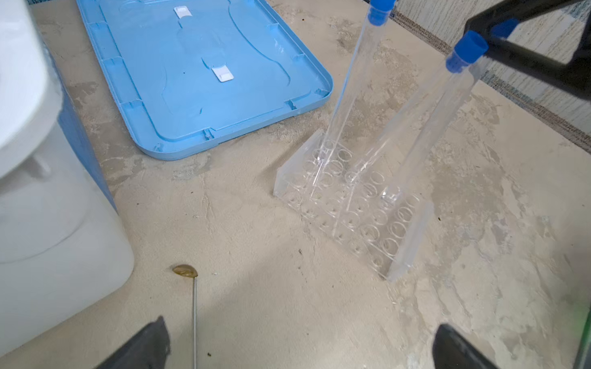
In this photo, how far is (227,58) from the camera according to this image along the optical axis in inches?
14.33

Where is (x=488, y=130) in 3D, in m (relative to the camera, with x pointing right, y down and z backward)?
(0.270, -0.071, -0.375)

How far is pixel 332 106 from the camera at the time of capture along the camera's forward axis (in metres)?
0.355

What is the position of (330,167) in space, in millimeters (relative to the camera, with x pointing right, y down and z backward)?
(39, -18, -302)

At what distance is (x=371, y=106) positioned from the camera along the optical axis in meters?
0.367

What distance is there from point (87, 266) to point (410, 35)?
0.539 m

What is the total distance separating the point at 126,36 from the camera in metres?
0.358

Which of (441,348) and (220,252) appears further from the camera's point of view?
(220,252)

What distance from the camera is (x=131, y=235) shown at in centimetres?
23.7

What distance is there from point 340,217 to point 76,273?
20.6 cm

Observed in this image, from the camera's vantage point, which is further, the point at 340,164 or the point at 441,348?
the point at 340,164

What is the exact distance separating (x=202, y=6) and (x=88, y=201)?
1.246 ft

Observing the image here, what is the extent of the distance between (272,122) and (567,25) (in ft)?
1.442

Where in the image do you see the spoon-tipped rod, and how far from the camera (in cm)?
[194,349], 20.1 cm

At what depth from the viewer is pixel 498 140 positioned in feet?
1.207

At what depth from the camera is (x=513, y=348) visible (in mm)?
232

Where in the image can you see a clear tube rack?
[351,206]

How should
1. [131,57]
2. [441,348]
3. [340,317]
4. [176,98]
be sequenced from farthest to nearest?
[131,57], [176,98], [340,317], [441,348]

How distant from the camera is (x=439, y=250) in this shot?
0.887 feet
